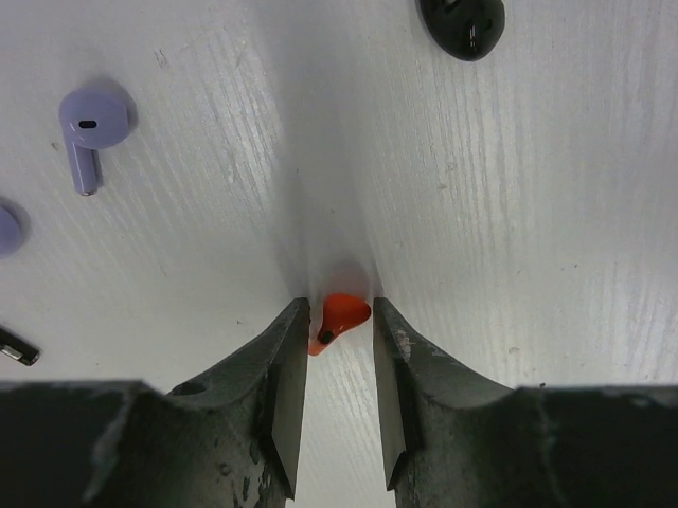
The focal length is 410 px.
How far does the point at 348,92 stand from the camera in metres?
0.11

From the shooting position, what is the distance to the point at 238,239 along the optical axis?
0.14m

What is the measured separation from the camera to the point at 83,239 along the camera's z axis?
13.6 cm

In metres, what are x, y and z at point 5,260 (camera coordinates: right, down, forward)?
(-0.117, 0.003, 0.140)

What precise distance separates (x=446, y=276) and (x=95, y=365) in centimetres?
14.4

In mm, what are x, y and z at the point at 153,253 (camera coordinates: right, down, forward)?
(-65, 0, 138)

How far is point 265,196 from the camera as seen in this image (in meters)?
0.13

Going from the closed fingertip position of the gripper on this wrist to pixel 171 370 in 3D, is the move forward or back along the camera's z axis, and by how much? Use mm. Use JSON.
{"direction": "forward", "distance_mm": 19}

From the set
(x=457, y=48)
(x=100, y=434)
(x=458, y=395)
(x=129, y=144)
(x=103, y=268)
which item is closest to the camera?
(x=100, y=434)

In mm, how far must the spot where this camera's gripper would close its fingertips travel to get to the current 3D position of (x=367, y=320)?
12

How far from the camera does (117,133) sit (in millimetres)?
111

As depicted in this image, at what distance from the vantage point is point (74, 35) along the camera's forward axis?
0.10 metres

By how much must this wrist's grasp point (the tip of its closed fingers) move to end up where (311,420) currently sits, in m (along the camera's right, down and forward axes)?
(-0.013, 0.056, 0.035)

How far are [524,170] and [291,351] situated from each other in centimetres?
8.6

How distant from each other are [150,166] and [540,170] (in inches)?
4.58

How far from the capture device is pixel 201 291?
5.77 inches

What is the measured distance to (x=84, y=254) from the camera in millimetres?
139

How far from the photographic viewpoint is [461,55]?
0.10m

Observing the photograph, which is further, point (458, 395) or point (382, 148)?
point (382, 148)

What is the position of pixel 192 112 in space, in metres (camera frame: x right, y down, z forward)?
(-0.043, -0.039, 0.114)

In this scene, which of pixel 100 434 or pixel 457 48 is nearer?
pixel 100 434

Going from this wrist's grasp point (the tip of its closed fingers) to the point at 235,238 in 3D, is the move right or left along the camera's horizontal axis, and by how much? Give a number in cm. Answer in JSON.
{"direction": "left", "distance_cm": 3.4}

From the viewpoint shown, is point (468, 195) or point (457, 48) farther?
point (468, 195)

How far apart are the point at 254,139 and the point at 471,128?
0.203 feet

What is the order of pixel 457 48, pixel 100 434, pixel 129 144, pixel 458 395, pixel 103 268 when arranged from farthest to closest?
pixel 103 268 > pixel 129 144 > pixel 457 48 > pixel 458 395 > pixel 100 434

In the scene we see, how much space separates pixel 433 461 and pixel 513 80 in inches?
3.82

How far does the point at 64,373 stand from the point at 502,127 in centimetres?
18.9
